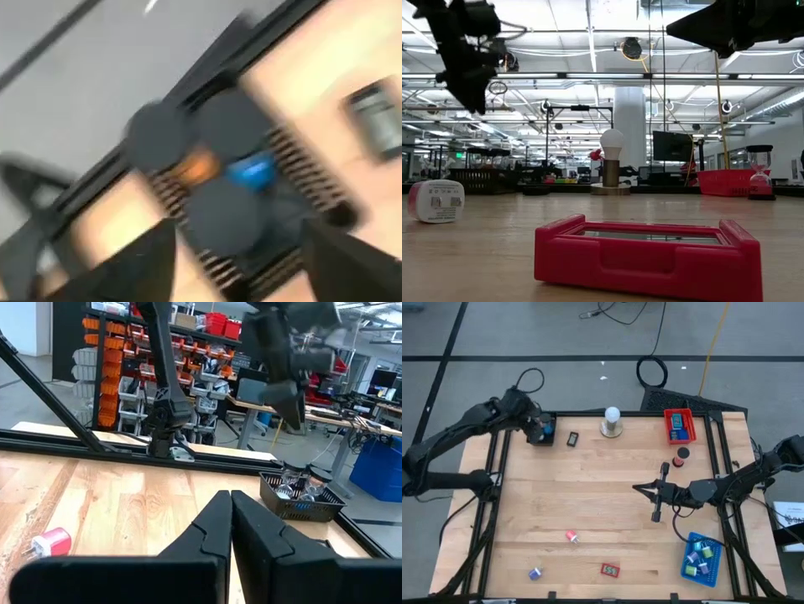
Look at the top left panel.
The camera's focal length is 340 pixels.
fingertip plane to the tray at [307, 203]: 112 millimeters
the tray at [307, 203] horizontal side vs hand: Right
